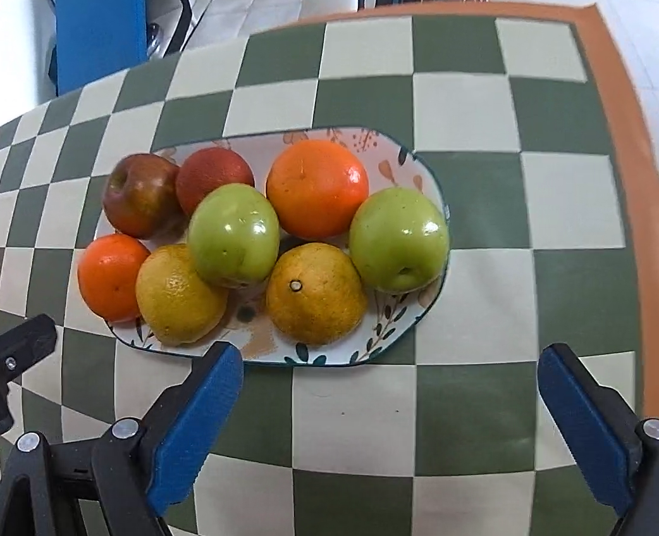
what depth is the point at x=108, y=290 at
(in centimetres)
It's 23.2 centimetres away.
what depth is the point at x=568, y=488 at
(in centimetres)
It's 19.2 centimetres away.
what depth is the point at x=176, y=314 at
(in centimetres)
It's 21.7 centimetres away.
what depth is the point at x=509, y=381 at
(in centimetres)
It's 21.9 centimetres away.
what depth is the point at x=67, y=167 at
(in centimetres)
It's 35.1 centimetres away.
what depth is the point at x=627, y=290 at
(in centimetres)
It's 21.0 centimetres away.
